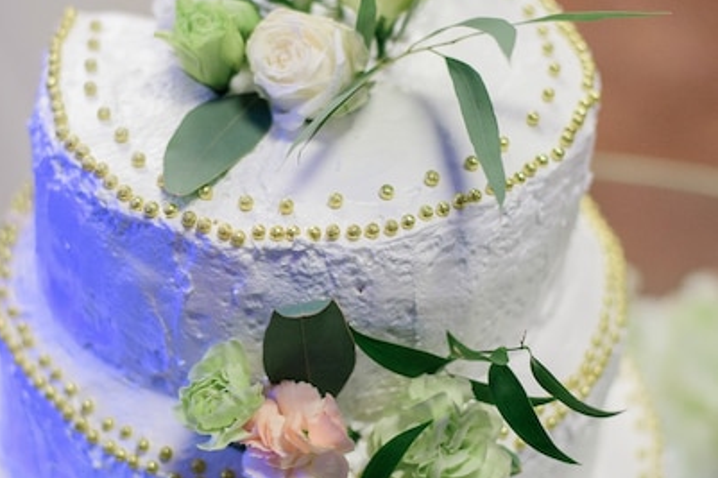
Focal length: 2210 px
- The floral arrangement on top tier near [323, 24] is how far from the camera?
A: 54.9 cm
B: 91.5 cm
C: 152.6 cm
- B
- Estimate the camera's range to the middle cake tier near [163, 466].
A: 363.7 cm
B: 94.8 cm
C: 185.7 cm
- B
